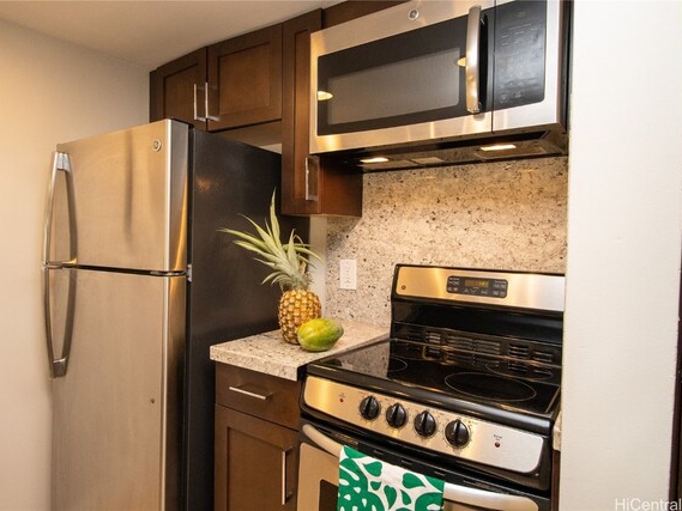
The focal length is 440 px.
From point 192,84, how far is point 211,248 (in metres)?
0.97

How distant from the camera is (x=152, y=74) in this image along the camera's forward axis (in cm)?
230

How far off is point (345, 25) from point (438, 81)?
406 millimetres

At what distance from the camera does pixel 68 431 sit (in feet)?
6.01

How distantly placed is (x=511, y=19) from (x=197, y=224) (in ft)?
3.75

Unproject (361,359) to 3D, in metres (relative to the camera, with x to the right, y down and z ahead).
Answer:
(0.06, 0.33, 1.42)

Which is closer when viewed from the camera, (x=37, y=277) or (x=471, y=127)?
(x=471, y=127)

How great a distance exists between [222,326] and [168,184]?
55 cm

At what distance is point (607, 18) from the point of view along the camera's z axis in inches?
33.6

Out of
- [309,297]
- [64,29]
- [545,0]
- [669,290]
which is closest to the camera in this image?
[669,290]

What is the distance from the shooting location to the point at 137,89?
2.29 meters

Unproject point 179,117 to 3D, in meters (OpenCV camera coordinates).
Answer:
(-0.79, -0.67, 2.13)

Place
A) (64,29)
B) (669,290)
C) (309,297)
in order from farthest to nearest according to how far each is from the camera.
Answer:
(64,29), (309,297), (669,290)

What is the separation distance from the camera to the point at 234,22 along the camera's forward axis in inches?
71.2

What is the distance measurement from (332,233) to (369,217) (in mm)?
202

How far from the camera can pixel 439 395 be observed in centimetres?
110

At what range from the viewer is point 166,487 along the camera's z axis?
1.49 m

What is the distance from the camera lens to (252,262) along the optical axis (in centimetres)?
175

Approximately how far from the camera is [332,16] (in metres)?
1.66

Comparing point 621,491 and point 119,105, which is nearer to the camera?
point 621,491

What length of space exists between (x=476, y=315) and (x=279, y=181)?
0.96m

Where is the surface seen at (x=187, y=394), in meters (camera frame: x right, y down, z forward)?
(-0.54, 0.49, 1.53)
